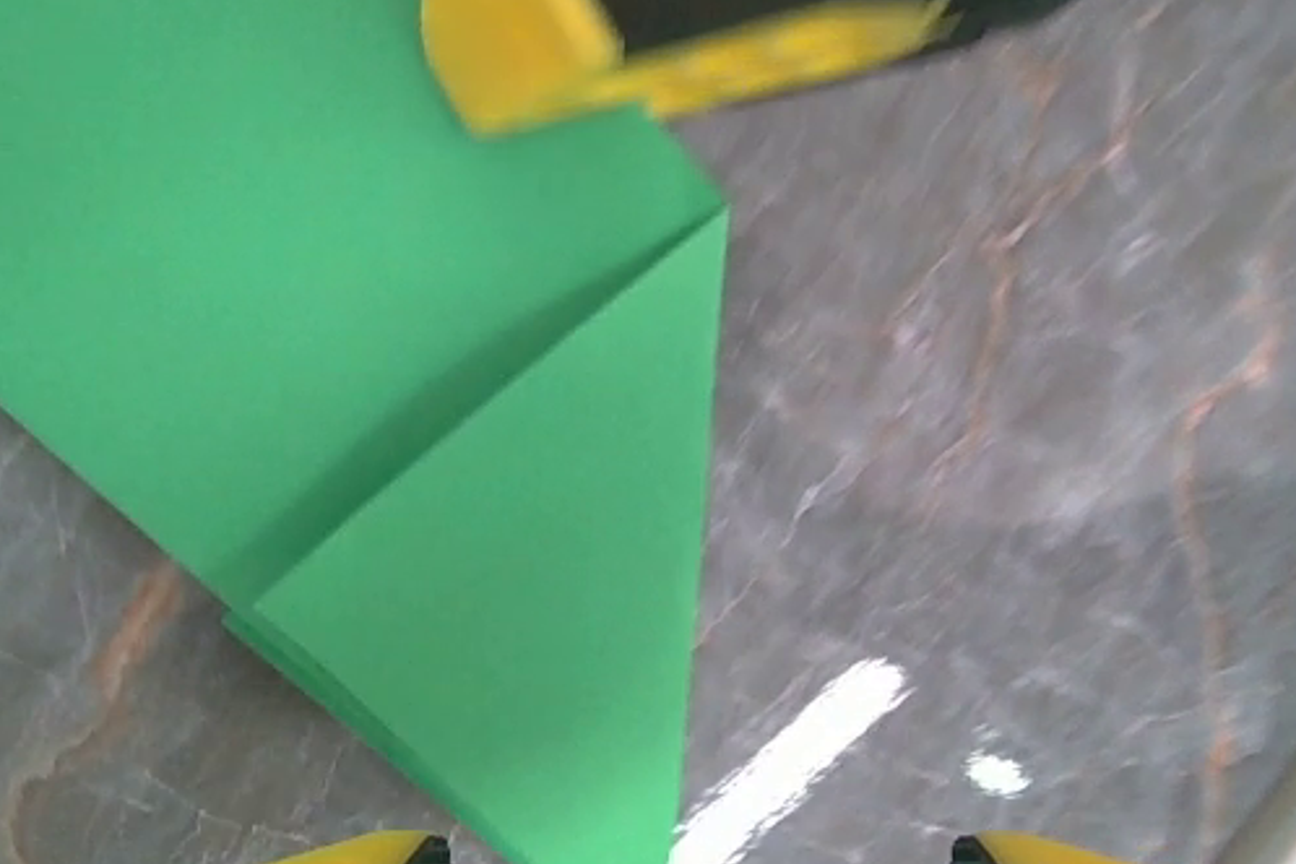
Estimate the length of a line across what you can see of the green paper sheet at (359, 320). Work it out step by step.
Actual size ≈ 8.0 cm
Endpoints: (158, 540), (530, 136)
Size in pixels = sqrt((530 - 158)^2 + (540 - 136)^2) = 549 px
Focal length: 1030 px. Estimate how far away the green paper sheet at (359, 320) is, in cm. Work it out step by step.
Distance = focal length * actual size / size in pixels = 1030 * 8.0 / 549 = 15.0 cm
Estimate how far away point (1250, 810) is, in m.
0.24
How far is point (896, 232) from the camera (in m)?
0.22
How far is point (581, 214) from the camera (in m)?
0.15
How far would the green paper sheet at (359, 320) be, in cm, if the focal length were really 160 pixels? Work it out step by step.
Distance = focal length * actual size / size in pixels = 160 * 8.0 / 549 = 2.3 cm
